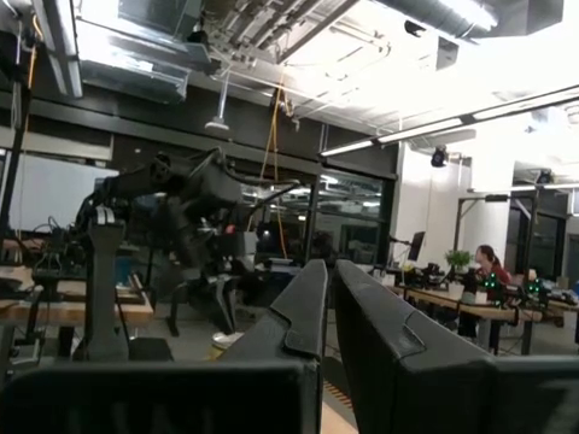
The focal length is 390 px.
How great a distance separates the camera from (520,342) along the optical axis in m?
3.31

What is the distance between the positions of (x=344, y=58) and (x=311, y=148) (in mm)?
1522

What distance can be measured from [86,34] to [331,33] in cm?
204.1

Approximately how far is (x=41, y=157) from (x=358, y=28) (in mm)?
3194

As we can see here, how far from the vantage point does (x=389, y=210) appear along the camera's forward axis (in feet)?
16.07

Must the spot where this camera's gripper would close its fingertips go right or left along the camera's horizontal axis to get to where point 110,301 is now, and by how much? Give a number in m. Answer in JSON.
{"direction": "left", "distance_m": 0.321}

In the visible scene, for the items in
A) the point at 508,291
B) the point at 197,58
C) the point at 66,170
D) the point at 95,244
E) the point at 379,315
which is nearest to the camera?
the point at 379,315

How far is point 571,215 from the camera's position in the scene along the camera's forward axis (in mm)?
4618

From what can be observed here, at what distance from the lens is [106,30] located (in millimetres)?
3183

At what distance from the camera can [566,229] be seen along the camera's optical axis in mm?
4631

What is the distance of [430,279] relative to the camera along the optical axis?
11.646 feet

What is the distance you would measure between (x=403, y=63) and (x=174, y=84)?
2.20 m

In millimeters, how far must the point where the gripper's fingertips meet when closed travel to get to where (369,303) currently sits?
31

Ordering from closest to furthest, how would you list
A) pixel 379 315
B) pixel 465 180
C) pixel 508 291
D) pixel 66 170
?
pixel 379 315 < pixel 508 291 < pixel 66 170 < pixel 465 180

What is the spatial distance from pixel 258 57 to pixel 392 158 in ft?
7.32

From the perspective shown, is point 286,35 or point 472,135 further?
point 472,135

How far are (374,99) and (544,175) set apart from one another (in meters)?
2.31

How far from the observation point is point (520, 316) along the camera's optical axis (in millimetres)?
3044

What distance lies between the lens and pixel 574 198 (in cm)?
457.7

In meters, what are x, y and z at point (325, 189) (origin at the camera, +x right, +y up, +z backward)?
(0.433, 0.329, -4.730)

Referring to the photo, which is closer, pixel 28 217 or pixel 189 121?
pixel 28 217

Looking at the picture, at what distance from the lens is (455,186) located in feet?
14.41

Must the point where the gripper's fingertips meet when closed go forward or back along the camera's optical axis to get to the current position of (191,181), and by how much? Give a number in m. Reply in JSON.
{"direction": "forward", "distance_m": 0.427}

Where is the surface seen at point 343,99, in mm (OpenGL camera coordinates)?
(547, 1194, -3948)

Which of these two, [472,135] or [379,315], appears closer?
[379,315]

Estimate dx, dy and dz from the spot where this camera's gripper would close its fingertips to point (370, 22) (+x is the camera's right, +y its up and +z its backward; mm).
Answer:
(589, 1457, -2739)

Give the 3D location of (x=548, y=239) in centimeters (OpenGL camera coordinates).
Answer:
(310.5, -26.8, -456.7)
